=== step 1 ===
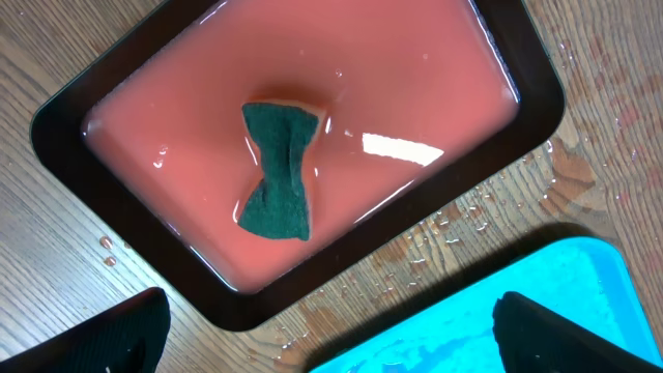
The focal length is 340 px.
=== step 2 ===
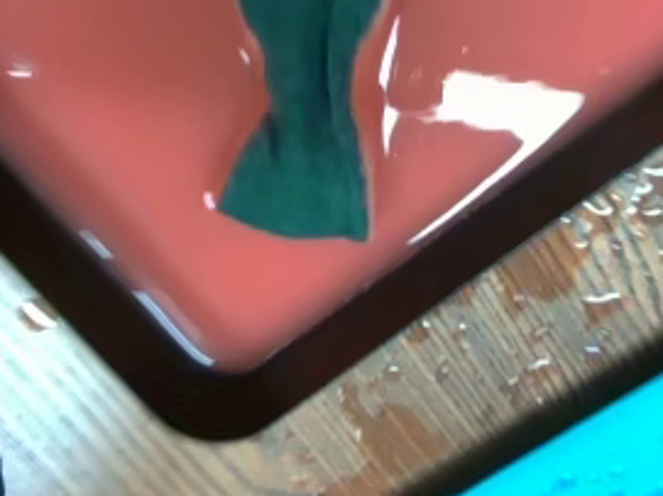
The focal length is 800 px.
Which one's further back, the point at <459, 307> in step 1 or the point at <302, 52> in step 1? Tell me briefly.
The farther one is the point at <459, 307> in step 1.
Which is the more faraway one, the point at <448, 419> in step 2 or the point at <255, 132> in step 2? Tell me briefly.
I'd go with the point at <448, 419> in step 2.
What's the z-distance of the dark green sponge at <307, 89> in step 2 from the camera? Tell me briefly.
Somewhere near 239mm.
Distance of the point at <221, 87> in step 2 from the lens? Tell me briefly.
261mm or so.
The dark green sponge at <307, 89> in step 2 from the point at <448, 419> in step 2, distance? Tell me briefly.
It comes to 146mm.
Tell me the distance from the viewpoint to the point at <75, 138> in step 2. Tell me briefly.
267mm.
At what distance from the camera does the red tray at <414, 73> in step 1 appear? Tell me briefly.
It's roughly 219mm from the lens.
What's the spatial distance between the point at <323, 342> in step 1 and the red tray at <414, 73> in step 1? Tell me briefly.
Straight line: 233mm.
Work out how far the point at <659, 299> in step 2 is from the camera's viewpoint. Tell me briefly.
Around 293mm.
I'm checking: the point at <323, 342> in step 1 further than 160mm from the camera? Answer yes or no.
Yes.
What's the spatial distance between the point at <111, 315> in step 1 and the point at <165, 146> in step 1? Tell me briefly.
~174mm
